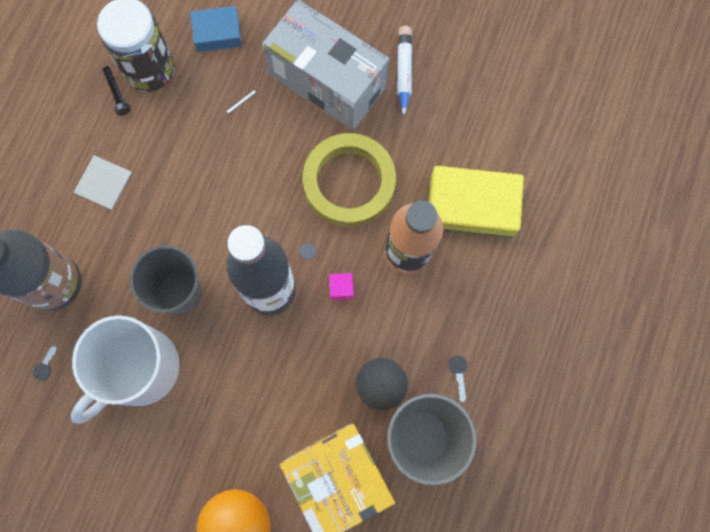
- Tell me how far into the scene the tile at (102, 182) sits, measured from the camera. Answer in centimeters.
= 87.4
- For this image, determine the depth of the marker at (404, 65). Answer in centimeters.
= 90.0
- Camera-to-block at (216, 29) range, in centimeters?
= 89.8
